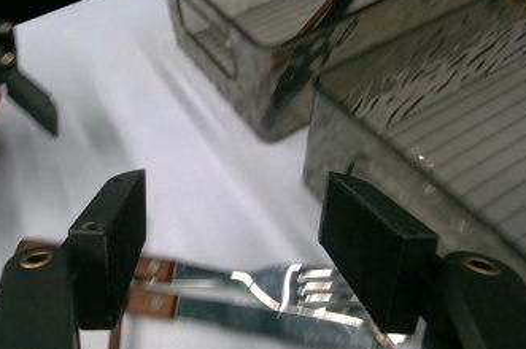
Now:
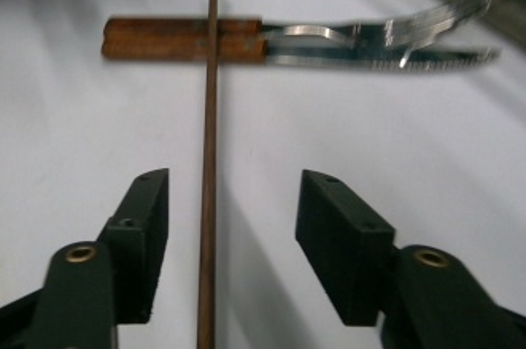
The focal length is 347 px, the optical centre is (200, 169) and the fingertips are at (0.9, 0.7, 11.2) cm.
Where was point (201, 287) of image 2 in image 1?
out of view
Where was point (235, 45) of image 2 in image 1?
[145, 298]
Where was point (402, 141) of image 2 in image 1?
out of view
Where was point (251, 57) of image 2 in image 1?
[161, 315]
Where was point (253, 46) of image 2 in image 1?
[163, 301]
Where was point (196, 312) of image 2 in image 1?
out of view
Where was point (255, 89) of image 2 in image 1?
out of view
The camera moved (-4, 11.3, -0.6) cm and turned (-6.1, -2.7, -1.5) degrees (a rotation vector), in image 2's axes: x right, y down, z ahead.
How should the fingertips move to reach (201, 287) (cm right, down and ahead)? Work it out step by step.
Same point in image 1: out of view, so can't triangulate
Depth by eye ≈ 12.7 cm
Right of the camera = (x - centre x) × depth / focal length = (201 - 200) × 12.7 / 347 = 0.0 cm
Down from the camera = (y - centre y) × depth / focal length = (287 - 169) × 12.7 / 347 = 4.3 cm
Offset = (right, down, depth) - fingertips = (0.0, 4.3, 12.7) - (0.9, 0.7, 11.2) = (-0.9, 3.6, 1.5) cm
Is that point where the fingertips would close? no
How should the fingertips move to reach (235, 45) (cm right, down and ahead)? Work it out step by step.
Same point in image 1: (145, 298)
Lens distortion: small
Corrected for the turn = (145, 298) rotated by (6.1, 2.7, 1.5) degrees = (160, 256)
Parallax in y = 256 - 45 = 211 px
Pixels from centre = 256 - 169 = 87 px
Depth = (focal length × move down - pixels from centre × move ahead) / parallax = (347 × 11.3 - 87 × (-0.6)) / 211 = (3921.1 - (-52.2)) / 211 = 3973.3 / 211 = 18.8 cm
Right of the camera = (x - centre x) × depth / focal length = (235 - 200) × 18.8 / 347 = 1.9 cm
Down from the camera = (y - centre y) × depth / focal length = (45 - 169) × 18.8 / 347 = -6.7 cm
Offset = (right, down, depth) - fingertips = (1.9, -6.7, 18.8) - (0.9, 0.7, 11.2) = (1.0, -7.4, 7.6) cm
Is that point where the fingertips would close? no
